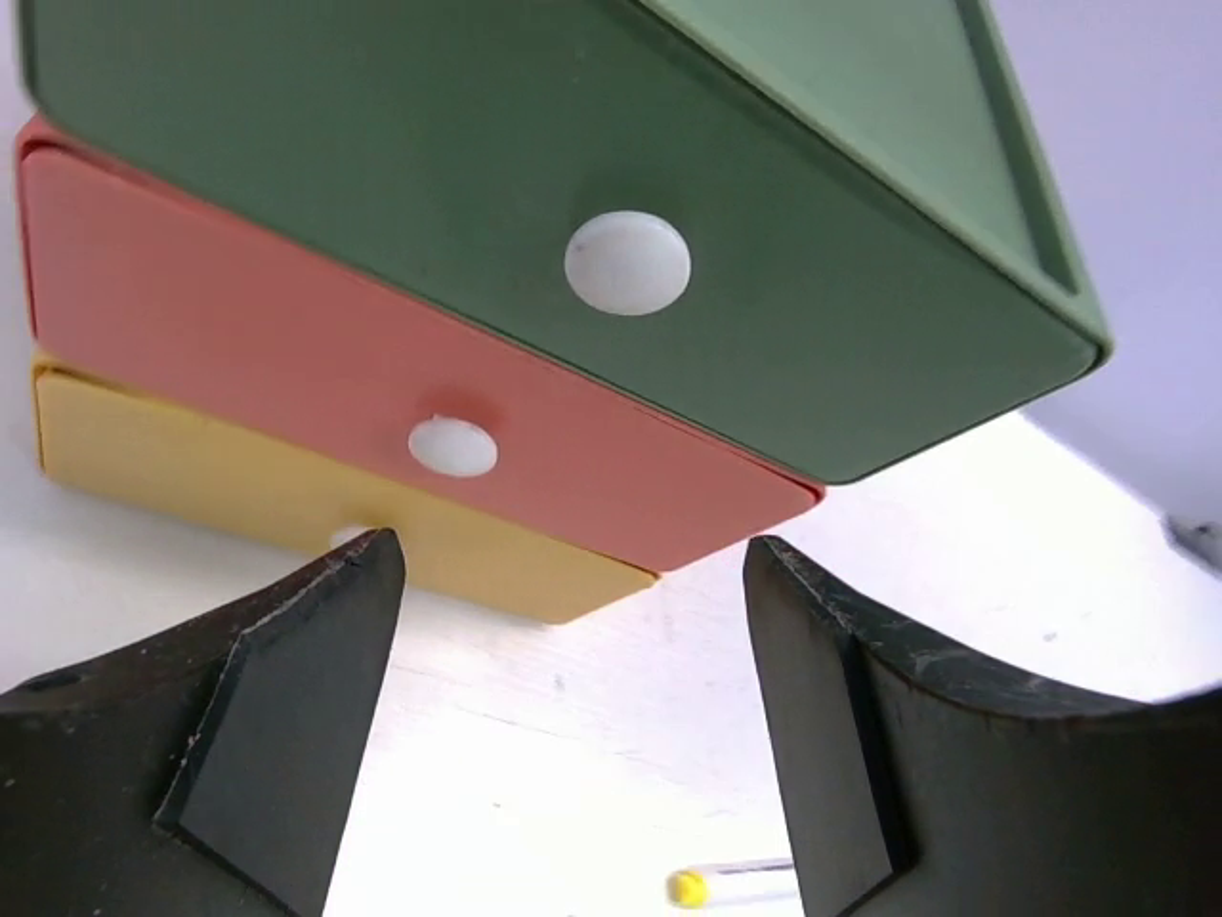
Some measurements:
1. Work out how far the yellow drawer at 125,447 is from the camera's viewpoint. Tell me briefly.
Close to 20.3 cm.
2. Work out how far the white knob at 625,258 is from the camera's viewpoint. Tell me briefly.
Close to 12.3 cm.
3. Work out how far the red drawer at 163,295 is from the camera's viewpoint. Tell me briefly.
Close to 15.0 cm.
4. Work out how far the green drawer at 888,291 is from the camera's viewpoint. Tell me briefly.
Close to 13.3 cm.
5. Verify: width of the white knob at 625,258 > 1 cm?
yes
